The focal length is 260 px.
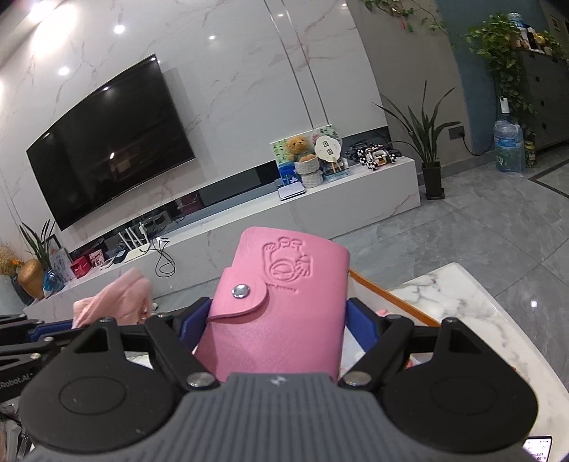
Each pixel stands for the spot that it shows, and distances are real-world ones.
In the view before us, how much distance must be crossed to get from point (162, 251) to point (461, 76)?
8.036 ft

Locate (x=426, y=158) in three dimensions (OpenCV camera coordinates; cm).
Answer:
(93.9, -52.1, 147.3)

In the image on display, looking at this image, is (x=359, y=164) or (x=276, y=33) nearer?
(x=276, y=33)

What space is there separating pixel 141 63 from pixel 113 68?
11.04 inches

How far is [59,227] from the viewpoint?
1.50 metres

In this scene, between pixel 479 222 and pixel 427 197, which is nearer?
pixel 479 222

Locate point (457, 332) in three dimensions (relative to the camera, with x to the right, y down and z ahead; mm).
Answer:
(62, 32, 74)

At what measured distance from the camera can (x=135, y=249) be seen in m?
1.61

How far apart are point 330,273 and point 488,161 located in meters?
2.43

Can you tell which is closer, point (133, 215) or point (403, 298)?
point (403, 298)

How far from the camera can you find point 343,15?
1195 mm

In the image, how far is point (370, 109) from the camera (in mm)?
1494

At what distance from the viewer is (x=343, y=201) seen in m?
1.47

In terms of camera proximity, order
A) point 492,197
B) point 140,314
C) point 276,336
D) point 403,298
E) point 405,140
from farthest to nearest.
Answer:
point 405,140
point 492,197
point 403,298
point 140,314
point 276,336

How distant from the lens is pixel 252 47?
126.9 centimetres

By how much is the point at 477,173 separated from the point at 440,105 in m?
0.60

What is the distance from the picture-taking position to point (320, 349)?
0.11 m

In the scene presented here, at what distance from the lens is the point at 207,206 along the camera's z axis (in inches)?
66.80

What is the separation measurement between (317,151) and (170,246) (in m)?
1.02

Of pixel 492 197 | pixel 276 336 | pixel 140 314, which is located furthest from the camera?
pixel 492 197

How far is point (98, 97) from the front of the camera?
3.860ft

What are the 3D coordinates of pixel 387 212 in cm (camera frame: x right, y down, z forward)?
(64.6, -16.6, 151.9)

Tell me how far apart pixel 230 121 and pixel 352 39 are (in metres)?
0.94
